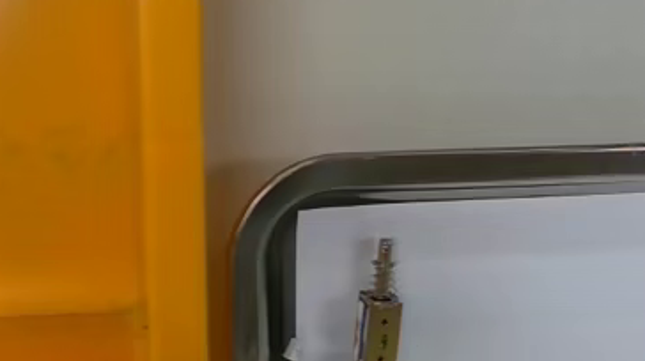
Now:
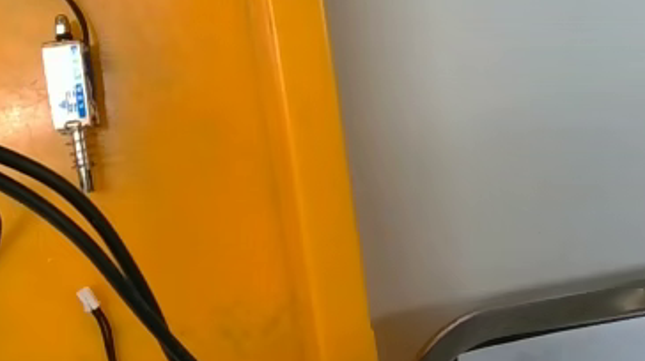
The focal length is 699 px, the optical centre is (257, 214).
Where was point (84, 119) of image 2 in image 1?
out of view
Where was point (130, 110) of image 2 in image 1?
out of view
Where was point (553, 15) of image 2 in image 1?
out of view
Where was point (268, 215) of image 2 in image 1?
[120, 33]
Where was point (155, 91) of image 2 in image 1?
out of view
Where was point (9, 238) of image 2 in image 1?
out of view
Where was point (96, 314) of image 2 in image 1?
out of view
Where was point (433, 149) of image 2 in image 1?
out of view
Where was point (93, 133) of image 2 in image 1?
out of view
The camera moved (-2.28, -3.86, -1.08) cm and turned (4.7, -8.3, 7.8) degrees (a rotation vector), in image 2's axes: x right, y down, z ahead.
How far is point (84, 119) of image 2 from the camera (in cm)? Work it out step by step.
Same point in image 1: out of view, so can't triangulate
Estimated depth ≈ 24.1 cm
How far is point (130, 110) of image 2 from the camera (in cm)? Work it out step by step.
Same point in image 1: out of view, so can't triangulate
Estimated depth ≈ 25.7 cm
